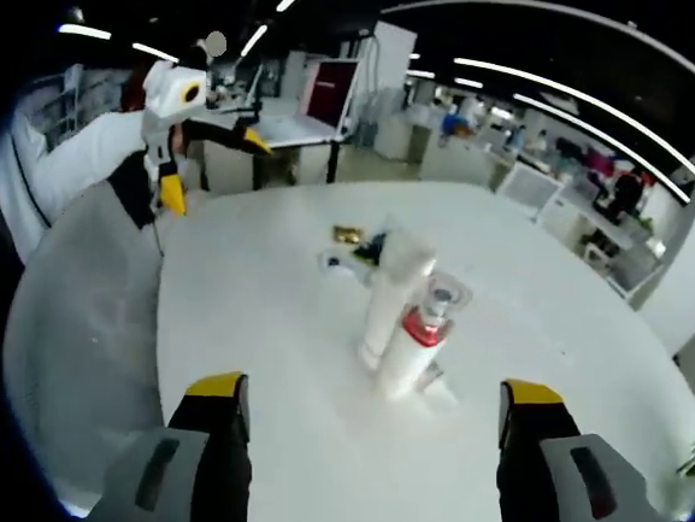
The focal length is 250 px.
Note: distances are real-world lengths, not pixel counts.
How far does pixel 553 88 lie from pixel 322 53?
3.988 metres

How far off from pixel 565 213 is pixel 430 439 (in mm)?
2268

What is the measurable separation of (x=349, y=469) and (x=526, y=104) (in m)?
4.813

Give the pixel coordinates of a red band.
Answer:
(428, 334)

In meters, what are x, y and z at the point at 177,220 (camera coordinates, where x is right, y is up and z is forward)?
(-0.401, 0.095, 0.498)

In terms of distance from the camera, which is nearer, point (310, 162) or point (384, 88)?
point (310, 162)

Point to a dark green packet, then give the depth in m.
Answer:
(370, 250), 0.496 m

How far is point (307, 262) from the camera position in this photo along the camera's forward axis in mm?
446

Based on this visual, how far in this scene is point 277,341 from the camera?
31.2 centimetres

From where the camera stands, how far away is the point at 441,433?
9.14 inches

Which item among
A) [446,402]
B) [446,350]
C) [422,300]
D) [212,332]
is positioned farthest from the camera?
[446,350]

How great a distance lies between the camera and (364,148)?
12.470 ft

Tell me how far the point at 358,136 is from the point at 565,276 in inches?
153.02

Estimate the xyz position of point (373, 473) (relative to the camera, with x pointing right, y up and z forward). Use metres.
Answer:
(0.020, -0.217, 0.194)

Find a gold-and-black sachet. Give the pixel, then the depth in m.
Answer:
(345, 234), 0.524 m

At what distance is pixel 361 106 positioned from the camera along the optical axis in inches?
140.45

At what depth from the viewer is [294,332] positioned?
1.075 ft

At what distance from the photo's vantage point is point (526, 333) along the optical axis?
0.366 meters

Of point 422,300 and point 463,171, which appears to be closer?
point 422,300

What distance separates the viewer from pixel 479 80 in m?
3.213
